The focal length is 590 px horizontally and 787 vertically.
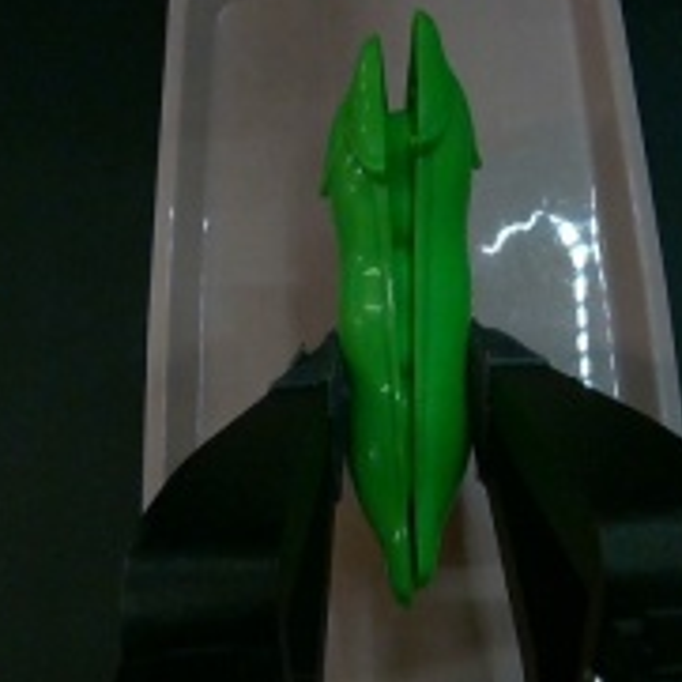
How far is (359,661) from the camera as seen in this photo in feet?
0.517

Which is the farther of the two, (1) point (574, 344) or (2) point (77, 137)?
(2) point (77, 137)

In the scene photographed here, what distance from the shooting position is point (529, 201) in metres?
0.165

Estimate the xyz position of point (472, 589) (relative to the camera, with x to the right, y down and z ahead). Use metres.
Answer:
(0.035, 0.048, 0.156)

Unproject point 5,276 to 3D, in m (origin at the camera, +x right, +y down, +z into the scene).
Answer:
(-0.102, -0.015, 0.185)

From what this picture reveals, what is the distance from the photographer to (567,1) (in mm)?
171

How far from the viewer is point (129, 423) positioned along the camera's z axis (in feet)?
0.567

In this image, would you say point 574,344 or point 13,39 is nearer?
point 574,344

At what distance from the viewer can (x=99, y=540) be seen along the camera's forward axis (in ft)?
0.553

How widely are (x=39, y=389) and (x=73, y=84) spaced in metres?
0.075

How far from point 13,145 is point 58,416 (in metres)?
0.070

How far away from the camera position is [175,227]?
0.561 feet

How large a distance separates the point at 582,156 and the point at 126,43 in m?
0.147

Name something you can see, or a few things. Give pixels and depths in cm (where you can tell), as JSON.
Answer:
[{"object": "plate", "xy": [224, 145], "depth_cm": 18.0}, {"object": "peas", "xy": [401, 276]}]

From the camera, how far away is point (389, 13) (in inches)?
7.01

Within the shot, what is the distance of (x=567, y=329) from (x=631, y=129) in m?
0.045

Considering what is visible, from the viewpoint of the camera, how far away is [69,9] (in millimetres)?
198
